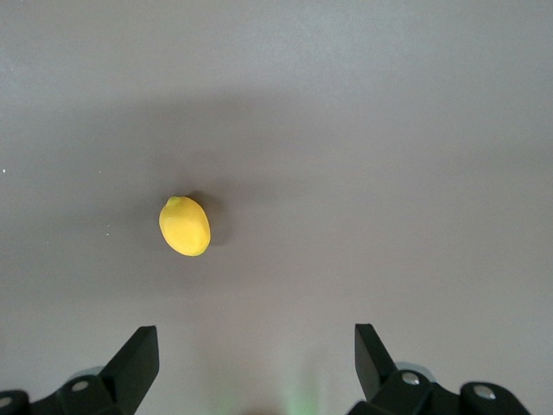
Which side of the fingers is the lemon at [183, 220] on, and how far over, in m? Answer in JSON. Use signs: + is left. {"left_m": 0.114}
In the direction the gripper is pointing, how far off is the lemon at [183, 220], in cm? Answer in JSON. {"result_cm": 28.8}
